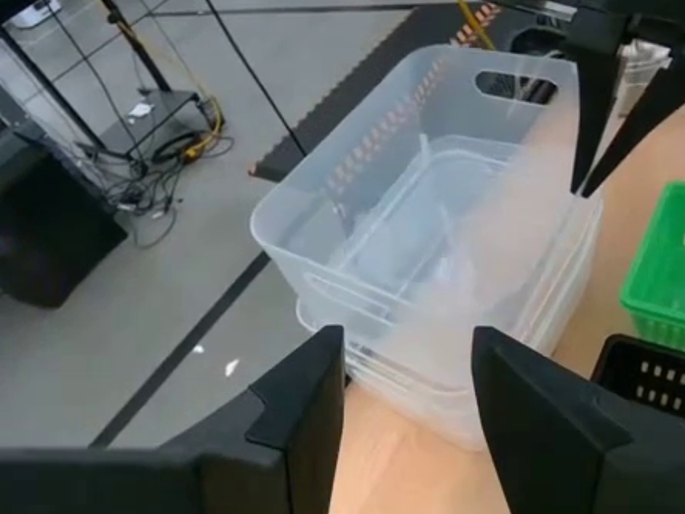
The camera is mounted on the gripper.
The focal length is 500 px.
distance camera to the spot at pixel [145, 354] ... 1715mm
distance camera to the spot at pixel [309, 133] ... 2271mm
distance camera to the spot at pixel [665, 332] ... 292mm
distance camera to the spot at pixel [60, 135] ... 2773mm
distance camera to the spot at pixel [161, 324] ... 1783mm
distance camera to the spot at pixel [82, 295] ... 2078mm
